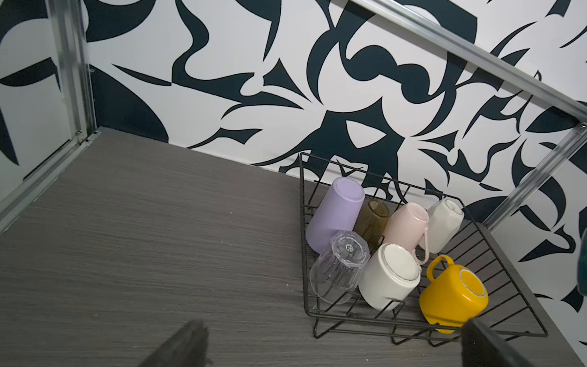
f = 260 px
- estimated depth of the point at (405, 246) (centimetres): 52
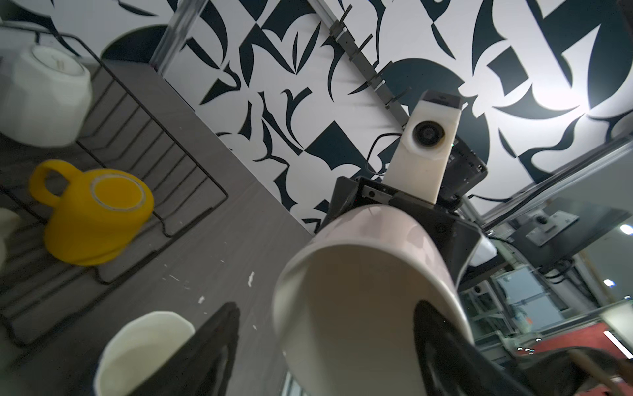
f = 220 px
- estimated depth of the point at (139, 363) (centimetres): 28
